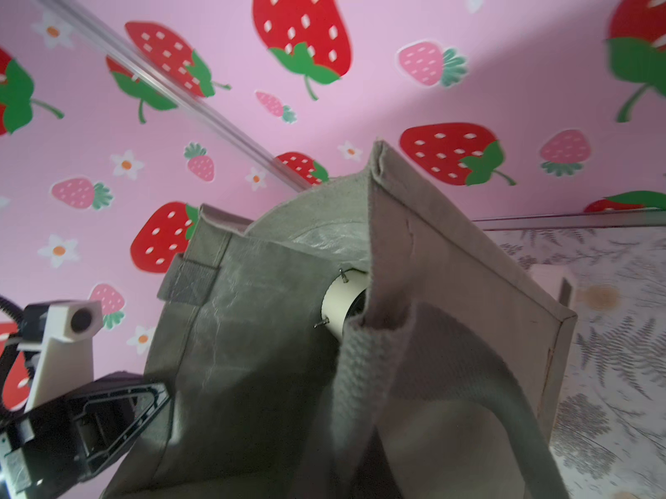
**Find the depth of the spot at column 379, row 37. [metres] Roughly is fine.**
~0.38 m

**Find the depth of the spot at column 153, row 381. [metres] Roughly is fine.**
~0.24 m

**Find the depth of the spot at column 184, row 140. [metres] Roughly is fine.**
~0.72 m

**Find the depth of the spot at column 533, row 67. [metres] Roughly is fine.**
~0.33 m

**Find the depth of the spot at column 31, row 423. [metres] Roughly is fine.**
~0.22 m

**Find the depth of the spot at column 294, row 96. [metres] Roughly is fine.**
~0.56 m

